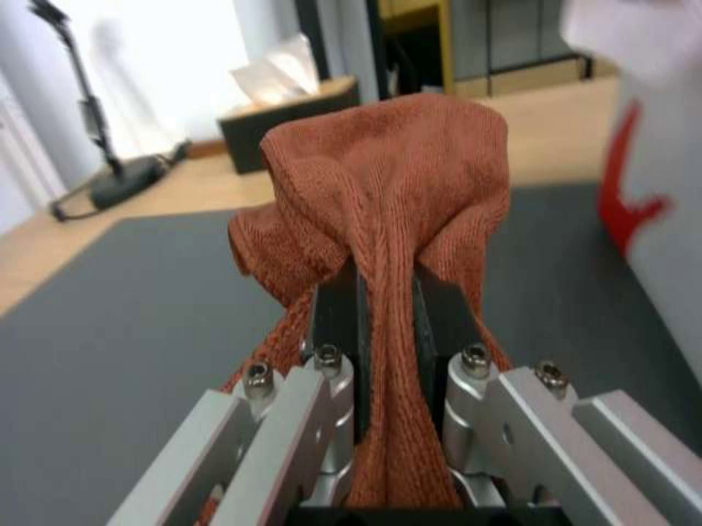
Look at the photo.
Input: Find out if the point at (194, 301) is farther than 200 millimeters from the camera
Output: yes
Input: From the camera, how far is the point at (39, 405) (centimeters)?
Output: Roughly 34.2 centimeters.
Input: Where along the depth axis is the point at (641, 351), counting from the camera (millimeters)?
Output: It's 230 millimeters away.
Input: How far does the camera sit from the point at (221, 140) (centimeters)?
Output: 77.9 centimeters.
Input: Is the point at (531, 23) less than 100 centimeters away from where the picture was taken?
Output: no
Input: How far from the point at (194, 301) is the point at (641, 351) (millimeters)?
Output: Estimated: 404 millimeters.
